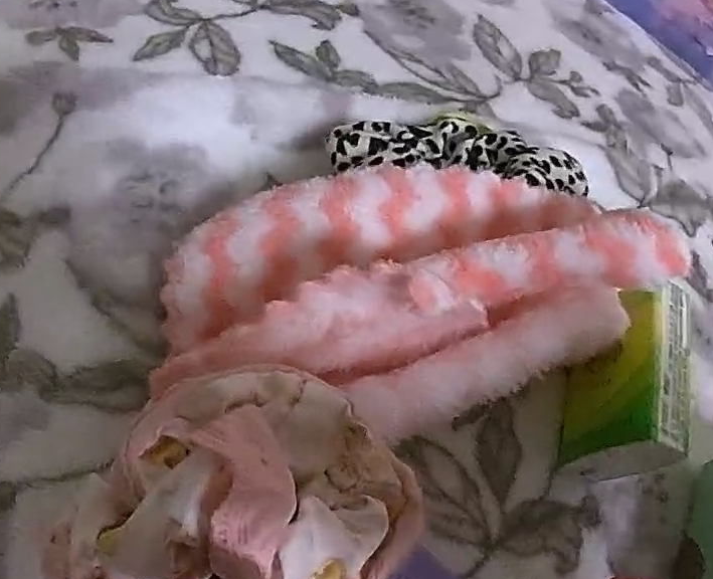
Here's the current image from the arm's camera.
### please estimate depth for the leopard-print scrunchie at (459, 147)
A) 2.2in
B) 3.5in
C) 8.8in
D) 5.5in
C)

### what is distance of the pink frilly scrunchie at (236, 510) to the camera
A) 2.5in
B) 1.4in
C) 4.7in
C)

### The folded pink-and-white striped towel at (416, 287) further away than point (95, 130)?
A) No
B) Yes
A)

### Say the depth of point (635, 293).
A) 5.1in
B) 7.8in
B)

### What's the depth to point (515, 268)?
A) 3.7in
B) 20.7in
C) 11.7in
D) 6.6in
D)

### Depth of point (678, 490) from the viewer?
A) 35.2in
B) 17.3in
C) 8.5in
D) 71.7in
C)

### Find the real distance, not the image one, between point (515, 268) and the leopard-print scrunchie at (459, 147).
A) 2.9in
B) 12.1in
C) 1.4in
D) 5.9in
A)

